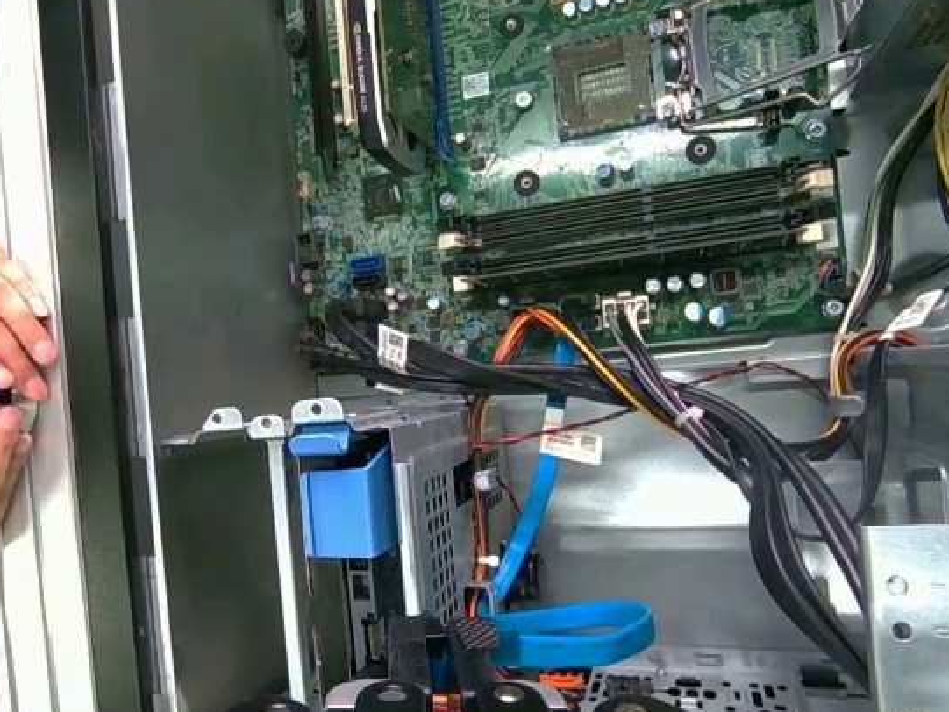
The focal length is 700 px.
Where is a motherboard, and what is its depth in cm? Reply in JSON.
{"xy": [583, 134], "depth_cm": 31.4}
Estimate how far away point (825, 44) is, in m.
0.259
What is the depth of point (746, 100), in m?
0.286
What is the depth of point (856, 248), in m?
0.279
